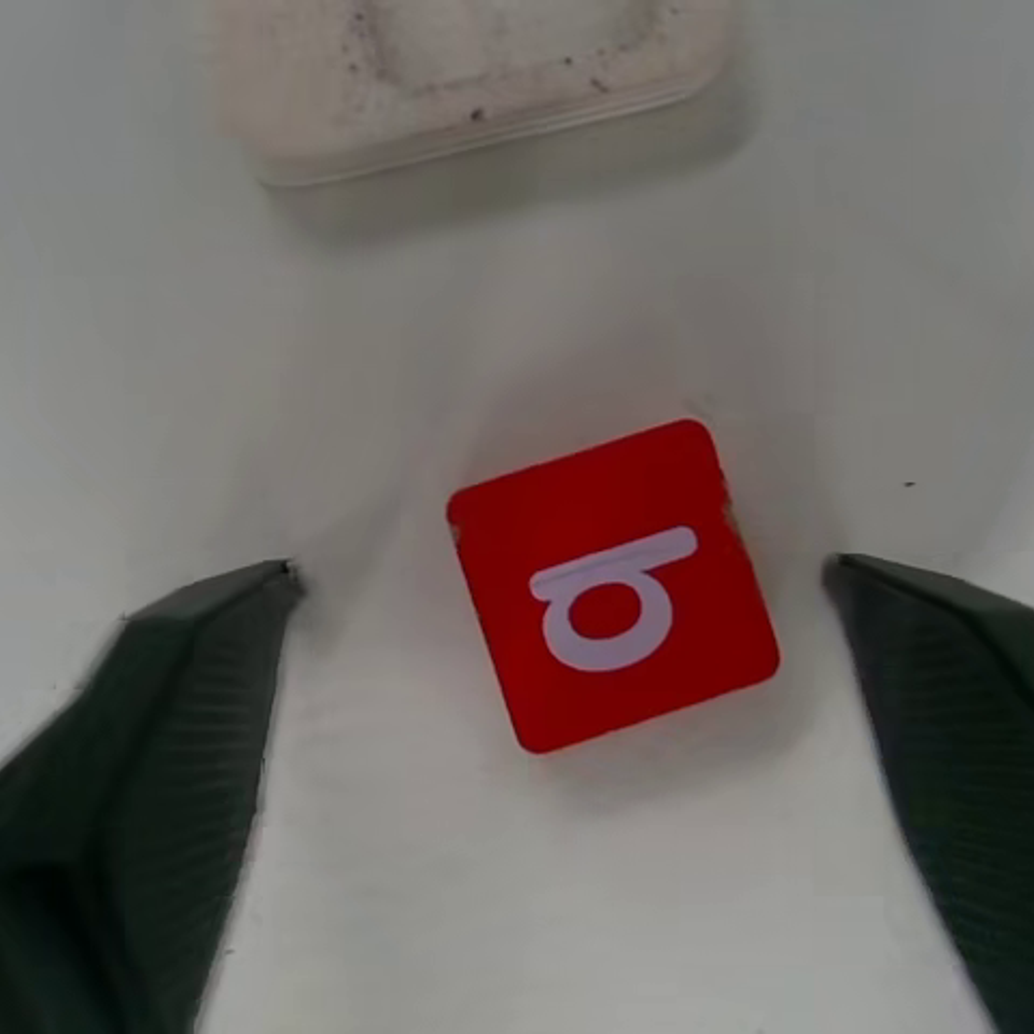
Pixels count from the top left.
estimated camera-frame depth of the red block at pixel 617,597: 0.092 meters
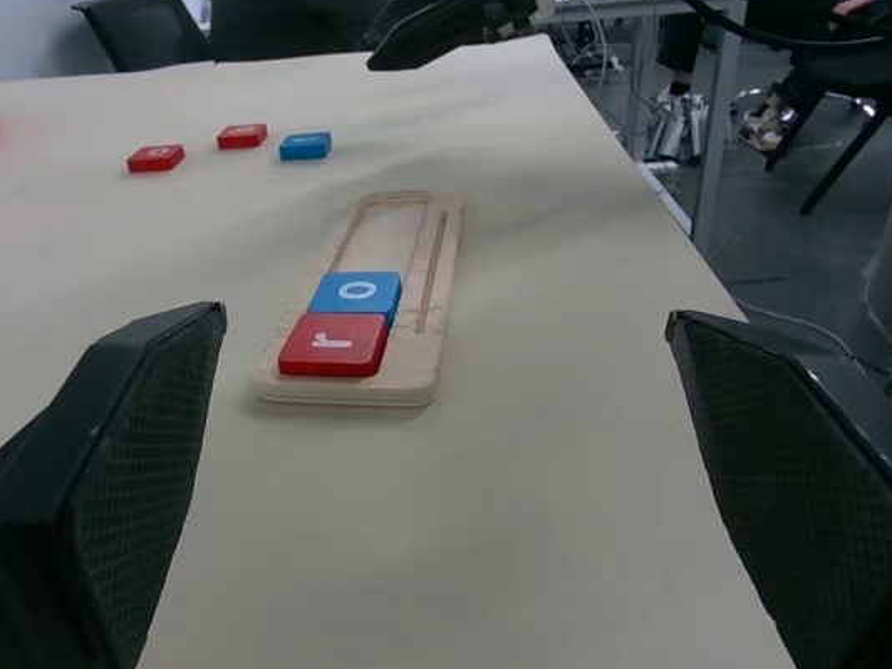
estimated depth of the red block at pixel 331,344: 0.201 meters
